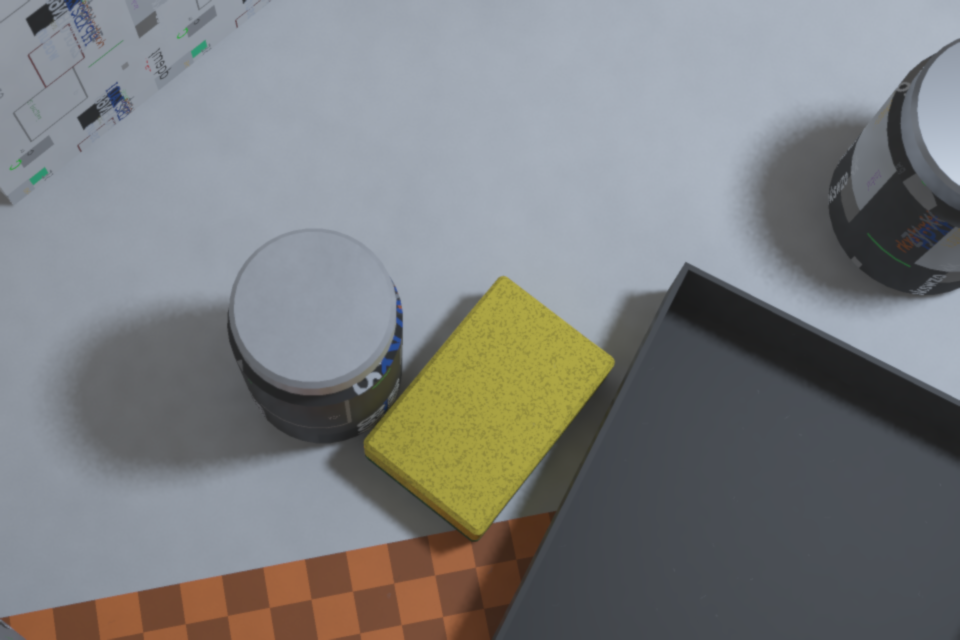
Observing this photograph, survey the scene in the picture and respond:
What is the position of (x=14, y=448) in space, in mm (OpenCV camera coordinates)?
(-190, 52, 603)

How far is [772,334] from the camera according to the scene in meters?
0.617

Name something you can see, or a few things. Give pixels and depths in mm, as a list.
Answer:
- jar [317, 334]: 521 mm

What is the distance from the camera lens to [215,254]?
2.065ft

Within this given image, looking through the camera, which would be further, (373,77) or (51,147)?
(373,77)

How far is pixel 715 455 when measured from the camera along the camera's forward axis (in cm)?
61.5

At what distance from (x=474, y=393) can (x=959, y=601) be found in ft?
0.711

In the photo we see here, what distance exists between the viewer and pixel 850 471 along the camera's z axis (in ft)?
2.021

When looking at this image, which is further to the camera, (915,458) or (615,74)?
(615,74)

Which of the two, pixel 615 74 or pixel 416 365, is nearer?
pixel 416 365

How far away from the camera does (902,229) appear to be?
1.919 ft

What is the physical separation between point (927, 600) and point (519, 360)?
19.4 cm

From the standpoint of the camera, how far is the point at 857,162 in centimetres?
60.4

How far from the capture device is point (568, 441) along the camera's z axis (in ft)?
2.022

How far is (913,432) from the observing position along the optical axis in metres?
0.622

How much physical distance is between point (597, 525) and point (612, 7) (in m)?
0.236

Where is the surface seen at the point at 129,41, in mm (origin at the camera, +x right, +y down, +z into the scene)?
(-141, -112, 594)

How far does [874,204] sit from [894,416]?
9.4 centimetres
